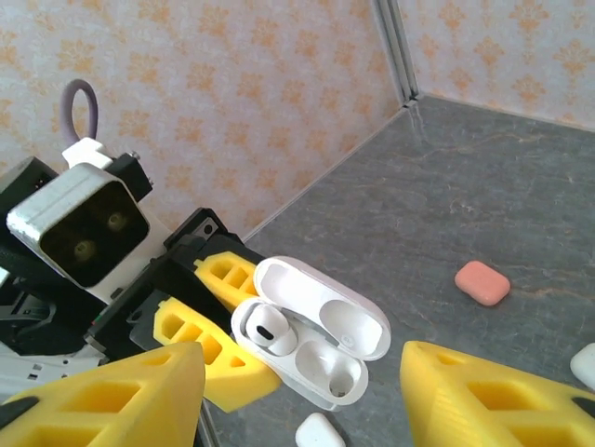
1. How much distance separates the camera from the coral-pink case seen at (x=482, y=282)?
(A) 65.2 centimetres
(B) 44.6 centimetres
B
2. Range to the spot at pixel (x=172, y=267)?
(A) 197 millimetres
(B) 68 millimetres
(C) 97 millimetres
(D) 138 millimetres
A
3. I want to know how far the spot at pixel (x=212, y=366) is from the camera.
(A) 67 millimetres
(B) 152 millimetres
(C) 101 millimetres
B
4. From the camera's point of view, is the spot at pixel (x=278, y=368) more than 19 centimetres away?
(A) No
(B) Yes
A
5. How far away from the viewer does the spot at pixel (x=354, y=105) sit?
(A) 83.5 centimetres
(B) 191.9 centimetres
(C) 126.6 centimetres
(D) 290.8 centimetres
A
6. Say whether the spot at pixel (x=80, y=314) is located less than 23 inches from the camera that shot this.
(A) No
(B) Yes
B
